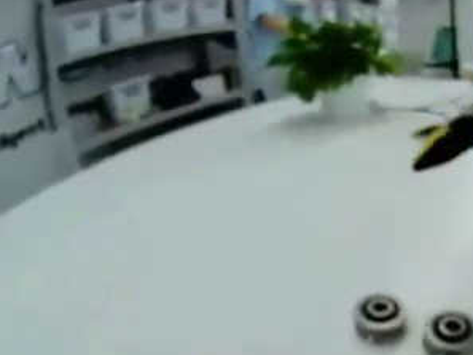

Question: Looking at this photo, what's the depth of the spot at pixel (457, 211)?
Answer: 35.6 centimeters from the camera.

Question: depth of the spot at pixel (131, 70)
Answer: Its depth is about 257.1 centimeters.

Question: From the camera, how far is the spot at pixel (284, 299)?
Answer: I'd say 29.2 centimeters.

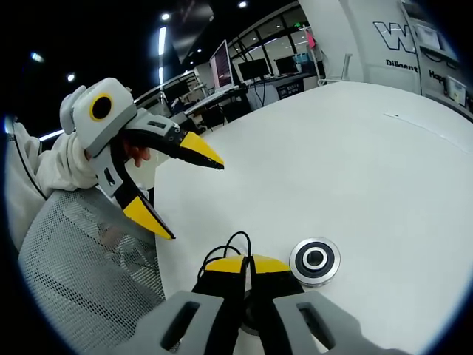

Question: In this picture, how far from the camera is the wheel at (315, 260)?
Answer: The depth is 10.1 centimeters.

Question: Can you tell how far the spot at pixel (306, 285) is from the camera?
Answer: It's 10.2 centimeters away.

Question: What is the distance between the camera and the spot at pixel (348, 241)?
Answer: Roughly 11.5 centimeters from the viewpoint.

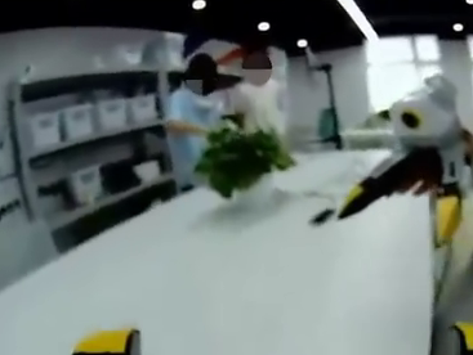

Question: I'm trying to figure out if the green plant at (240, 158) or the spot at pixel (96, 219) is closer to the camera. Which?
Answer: The green plant at (240, 158) is closer.

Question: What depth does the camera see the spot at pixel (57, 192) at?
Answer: 220.9 centimeters from the camera.

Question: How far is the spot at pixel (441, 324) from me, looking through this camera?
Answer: Roughly 29.3 centimeters.

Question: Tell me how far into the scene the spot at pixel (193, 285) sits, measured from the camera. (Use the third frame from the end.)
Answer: Around 34.7 centimeters.

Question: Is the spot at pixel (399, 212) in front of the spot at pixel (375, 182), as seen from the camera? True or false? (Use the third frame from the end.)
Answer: True.

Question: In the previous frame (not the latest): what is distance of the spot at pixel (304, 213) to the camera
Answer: Roughly 16.0 centimeters from the viewpoint.

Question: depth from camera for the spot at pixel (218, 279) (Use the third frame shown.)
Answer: Close to 58.4 centimeters.

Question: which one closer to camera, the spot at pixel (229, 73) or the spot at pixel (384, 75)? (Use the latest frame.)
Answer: The closer one is the spot at pixel (229, 73).

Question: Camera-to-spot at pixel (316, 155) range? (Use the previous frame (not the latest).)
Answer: Roughly 23.0 centimeters from the viewpoint.

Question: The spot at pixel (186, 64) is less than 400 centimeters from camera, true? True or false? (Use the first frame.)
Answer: True.

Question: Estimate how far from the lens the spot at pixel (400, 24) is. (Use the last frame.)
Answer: Maybe 375.3 centimeters.

